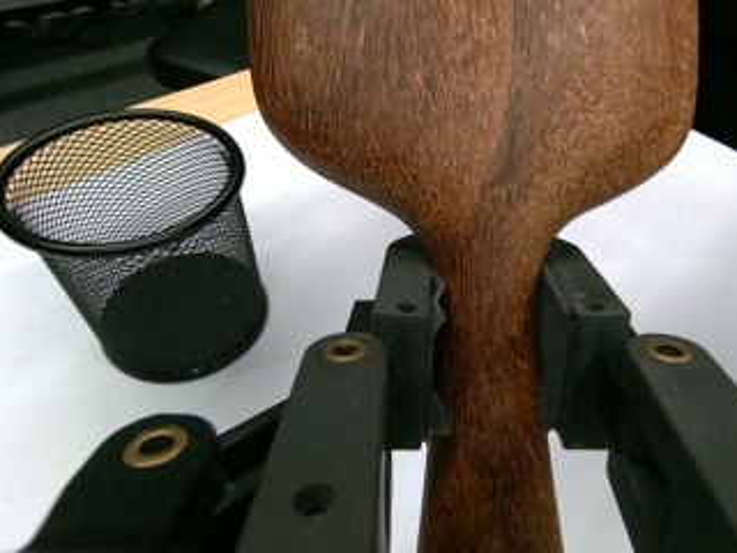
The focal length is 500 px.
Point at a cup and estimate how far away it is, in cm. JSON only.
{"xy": [111, 192], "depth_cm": 22.6}
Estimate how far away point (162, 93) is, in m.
1.479
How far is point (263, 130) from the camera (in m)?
0.381
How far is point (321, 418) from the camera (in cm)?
6.0
